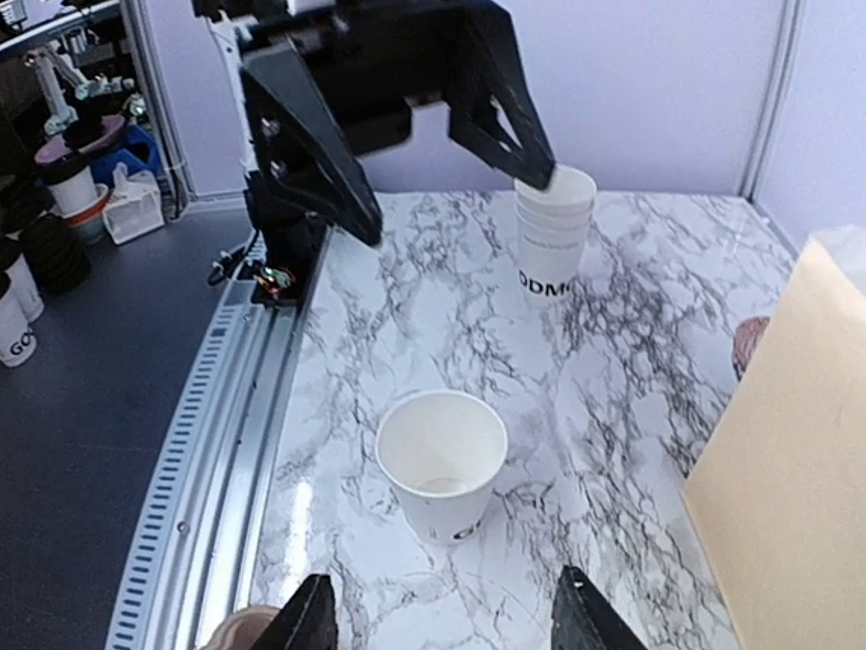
> Would the hand remain short of the white paper cup near (442, 440) following a 60 cm forward move along its axis?
No.
